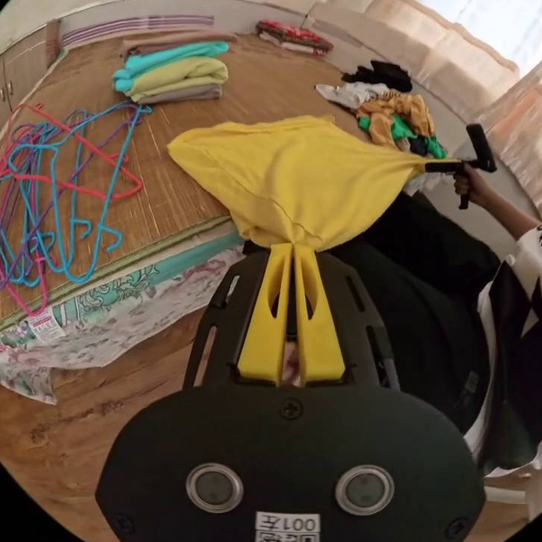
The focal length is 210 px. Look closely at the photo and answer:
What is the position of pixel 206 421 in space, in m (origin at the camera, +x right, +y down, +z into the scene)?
(-0.018, 0.041, 0.049)

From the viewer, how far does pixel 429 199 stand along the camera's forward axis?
129.5 cm

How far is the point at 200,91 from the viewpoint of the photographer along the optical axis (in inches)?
14.98

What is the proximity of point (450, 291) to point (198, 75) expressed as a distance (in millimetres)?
696

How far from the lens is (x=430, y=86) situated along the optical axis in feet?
2.41

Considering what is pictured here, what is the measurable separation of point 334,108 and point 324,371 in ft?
2.77

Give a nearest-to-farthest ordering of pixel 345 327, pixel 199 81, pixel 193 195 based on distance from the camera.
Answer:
pixel 345 327
pixel 193 195
pixel 199 81

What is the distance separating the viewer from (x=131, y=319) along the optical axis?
30.0 centimetres

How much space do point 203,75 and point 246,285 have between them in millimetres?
559

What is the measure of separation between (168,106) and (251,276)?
1.683ft

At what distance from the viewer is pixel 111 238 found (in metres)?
0.23

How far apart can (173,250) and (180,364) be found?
0.57 m

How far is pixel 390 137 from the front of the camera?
0.52 metres

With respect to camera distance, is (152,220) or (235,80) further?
(235,80)

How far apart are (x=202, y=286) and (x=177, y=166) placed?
20.7 centimetres

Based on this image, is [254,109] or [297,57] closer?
[254,109]

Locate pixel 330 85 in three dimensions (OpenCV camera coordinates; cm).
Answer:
(26.4, -88.9, 73.8)

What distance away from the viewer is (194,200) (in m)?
0.28

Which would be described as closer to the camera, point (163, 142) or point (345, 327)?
point (345, 327)

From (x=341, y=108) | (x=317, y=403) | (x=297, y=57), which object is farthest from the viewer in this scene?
(x=297, y=57)

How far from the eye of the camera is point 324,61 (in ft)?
3.41

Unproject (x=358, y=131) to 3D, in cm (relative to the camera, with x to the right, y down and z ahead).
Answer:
(28.1, -45.6, 55.5)

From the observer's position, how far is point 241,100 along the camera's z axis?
0.45m
